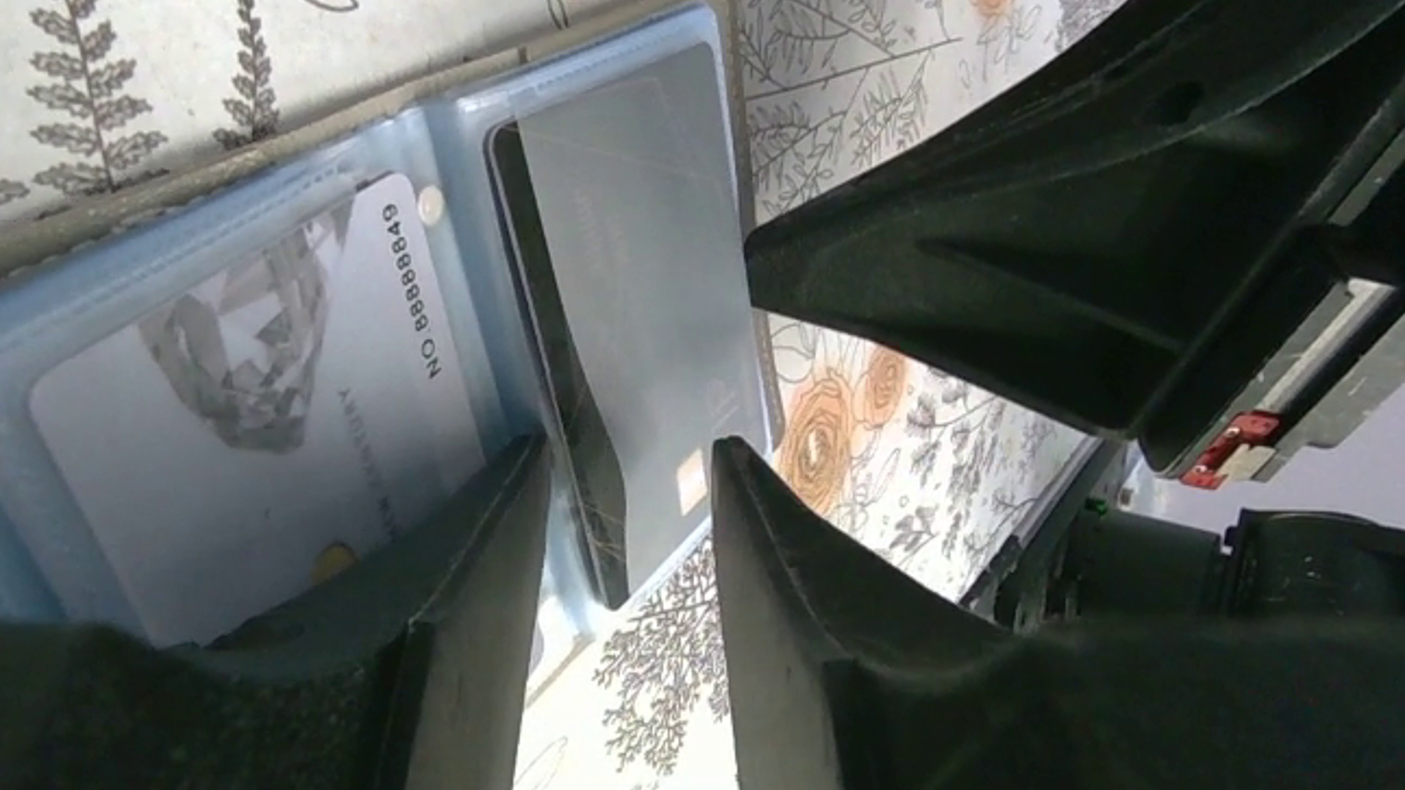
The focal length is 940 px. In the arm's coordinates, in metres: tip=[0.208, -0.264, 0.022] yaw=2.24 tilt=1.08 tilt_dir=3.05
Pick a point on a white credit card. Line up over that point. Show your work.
White credit card: pixel (257, 427)
Where the gripper would land: (606, 446)
Error right in the image ≈ -0.059 m
Error up in the image ≈ 0.016 m
Image right, in the arm's axes = (cos(yaw), sin(yaw)) = (cos(2.24), sin(2.24)) = (-0.620, 0.784)
Image up, in the arm's axes = (-sin(yaw), cos(yaw)) = (-0.784, -0.620)
Move = error right · image right + error up · image up = -0.059 · (-0.620, 0.784) + 0.016 · (-0.784, -0.620) = (0.024, -0.056) m
Target = tip + move = (0.208, -0.264) + (0.024, -0.056) = (0.232, -0.320) m
Distance to move = √(0.024² + (-0.056)²) = 0.061 m
Lined up before moving (within 0.02 m)? 0.061 ≥ 0.02, so no
